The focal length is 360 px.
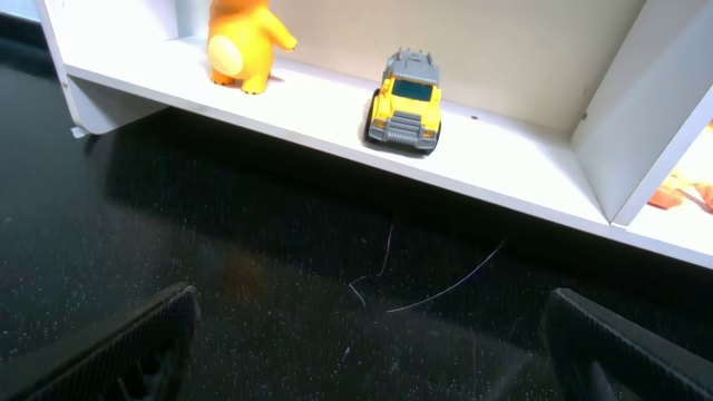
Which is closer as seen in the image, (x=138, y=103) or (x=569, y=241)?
(x=569, y=241)

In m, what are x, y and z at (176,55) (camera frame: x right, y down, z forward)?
(-0.213, -0.181, 0.444)

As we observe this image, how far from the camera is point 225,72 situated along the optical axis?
36.5cm

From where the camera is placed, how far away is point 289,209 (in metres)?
0.376

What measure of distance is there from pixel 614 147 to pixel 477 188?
13.2cm

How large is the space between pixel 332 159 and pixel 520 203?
0.824 feet

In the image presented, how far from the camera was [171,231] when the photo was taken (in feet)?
1.062

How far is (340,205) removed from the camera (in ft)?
1.296

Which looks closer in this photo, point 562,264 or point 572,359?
point 572,359

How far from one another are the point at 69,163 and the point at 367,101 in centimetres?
32.8

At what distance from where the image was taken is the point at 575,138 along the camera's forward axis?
1.330 feet

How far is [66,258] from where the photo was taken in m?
0.281

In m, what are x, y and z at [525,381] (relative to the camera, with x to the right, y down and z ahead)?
(0.126, 0.128, 0.255)

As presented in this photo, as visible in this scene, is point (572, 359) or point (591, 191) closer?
point (572, 359)

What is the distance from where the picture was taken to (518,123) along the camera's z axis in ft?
1.405

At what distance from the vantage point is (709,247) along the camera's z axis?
268 millimetres

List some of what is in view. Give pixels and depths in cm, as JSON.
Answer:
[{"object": "yellow truck", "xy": [407, 100], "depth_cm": 29.2}]

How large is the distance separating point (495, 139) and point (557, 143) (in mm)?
80
